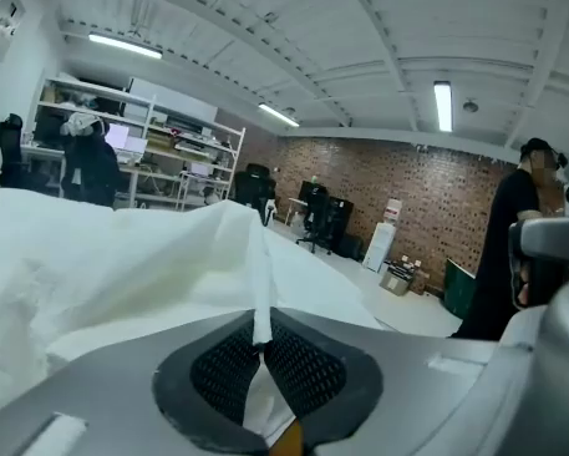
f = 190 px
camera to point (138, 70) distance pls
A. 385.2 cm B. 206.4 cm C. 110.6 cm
B. 206.4 cm
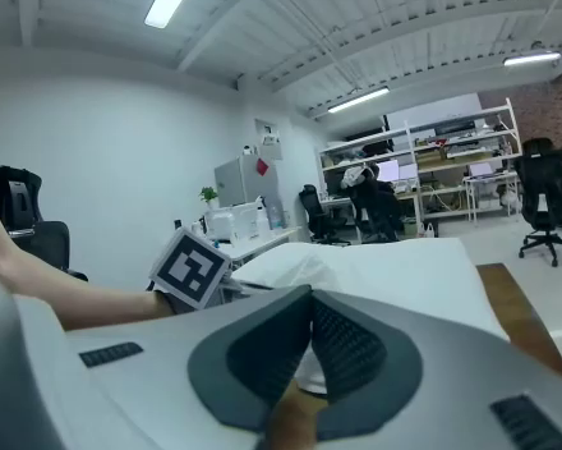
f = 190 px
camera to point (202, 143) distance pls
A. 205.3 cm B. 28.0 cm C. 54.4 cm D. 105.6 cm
A. 205.3 cm
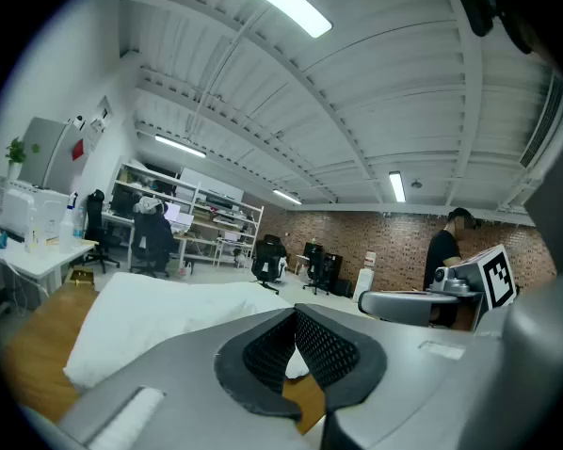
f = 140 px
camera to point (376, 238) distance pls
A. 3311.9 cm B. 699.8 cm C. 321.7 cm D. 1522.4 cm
C. 321.7 cm
